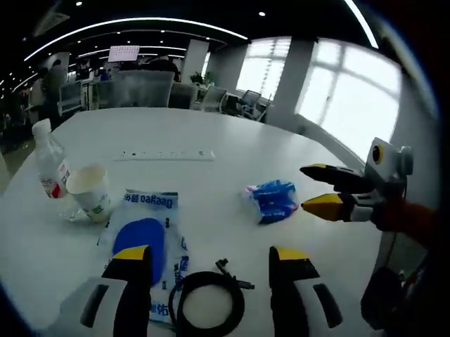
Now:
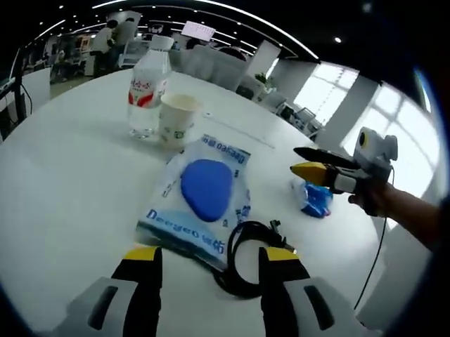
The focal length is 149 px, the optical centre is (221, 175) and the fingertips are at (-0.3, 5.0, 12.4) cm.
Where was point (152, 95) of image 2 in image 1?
[58, 185]
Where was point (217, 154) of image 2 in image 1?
[143, 210]
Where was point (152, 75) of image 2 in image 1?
[49, 168]
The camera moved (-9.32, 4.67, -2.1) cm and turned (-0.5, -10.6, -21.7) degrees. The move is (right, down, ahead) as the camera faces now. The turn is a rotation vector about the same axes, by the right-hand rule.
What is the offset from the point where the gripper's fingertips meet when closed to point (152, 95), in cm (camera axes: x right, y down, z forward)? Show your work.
In image 1: (58, 185)
Lens distortion: too large to triangulate
Estimated depth ≈ 18.4 cm
Right of the camera ≈ -10.4 cm
Down from the camera ≈ -12.2 cm
From the fingertips = (right, down, depth) - fingertips = (-10.4, -12.2, 18.4) - (-0.3, 5.0, 12.4) = (-10.1, -17.2, 6.0) cm
Between the fingers? no
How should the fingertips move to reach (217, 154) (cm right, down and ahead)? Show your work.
In image 1: (143, 210)
Lens distortion: too large to triangulate
Estimated depth ≈ 25.9 cm
Right of the camera = (x - centre x) · depth / focal length = (217 - 221) · 25.9 / 149 = -0.7 cm
Down from the camera = (y - centre y) · depth / focal length = (154 - 175) · 25.9 / 149 = -3.7 cm
From the fingertips = (right, down, depth) - fingertips = (-0.7, -3.7, 25.9) - (-0.3, 5.0, 12.4) = (-0.4, -8.7, 13.5) cm
Between the fingers? no
